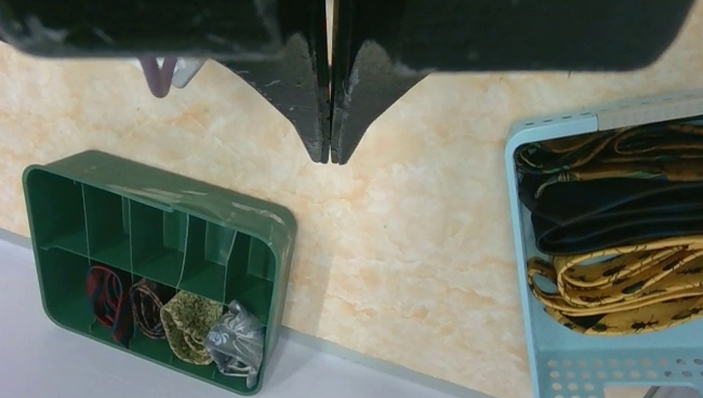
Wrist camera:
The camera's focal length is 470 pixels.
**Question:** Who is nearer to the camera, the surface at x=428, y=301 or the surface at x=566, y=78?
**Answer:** surface at x=566, y=78

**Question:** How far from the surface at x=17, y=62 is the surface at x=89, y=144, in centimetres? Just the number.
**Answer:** 12.1

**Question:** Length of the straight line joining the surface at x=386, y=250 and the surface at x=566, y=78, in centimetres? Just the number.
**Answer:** 24.4

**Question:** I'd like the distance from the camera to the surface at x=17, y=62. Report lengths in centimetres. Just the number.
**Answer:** 53.2

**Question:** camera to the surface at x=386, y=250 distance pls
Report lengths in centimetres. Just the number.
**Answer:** 52.3

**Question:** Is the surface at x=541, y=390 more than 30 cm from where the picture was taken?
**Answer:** Yes.

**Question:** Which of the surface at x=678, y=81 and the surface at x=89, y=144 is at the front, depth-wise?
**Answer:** surface at x=678, y=81

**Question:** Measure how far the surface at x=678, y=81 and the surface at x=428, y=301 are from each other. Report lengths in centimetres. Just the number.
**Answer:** 31.4

